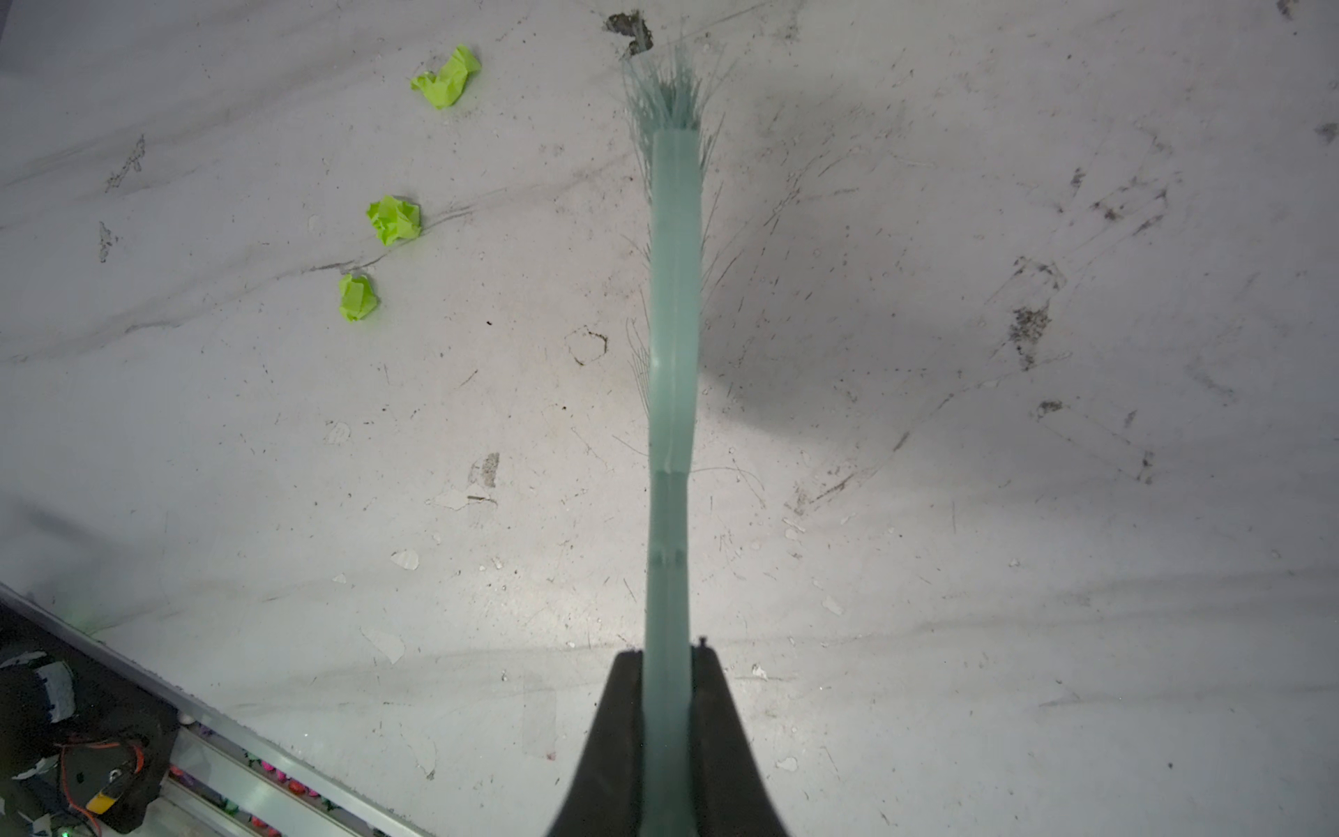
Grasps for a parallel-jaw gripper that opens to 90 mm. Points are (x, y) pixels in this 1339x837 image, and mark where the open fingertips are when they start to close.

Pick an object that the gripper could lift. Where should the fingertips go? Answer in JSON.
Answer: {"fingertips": [[348, 258], [373, 342]]}

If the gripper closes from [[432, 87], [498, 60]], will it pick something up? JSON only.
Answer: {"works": false, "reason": "finger_hits_object"}

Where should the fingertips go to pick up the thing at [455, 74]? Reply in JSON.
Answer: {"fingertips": [[442, 54], [455, 119]]}

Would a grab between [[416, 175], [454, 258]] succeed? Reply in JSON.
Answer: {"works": false, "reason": "misses"}

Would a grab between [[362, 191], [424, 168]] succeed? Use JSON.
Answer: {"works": false, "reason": "misses"}

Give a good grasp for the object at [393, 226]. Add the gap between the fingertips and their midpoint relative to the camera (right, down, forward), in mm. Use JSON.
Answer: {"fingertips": [[386, 179], [414, 267]], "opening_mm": 58, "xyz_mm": [-157, -103, 284]}

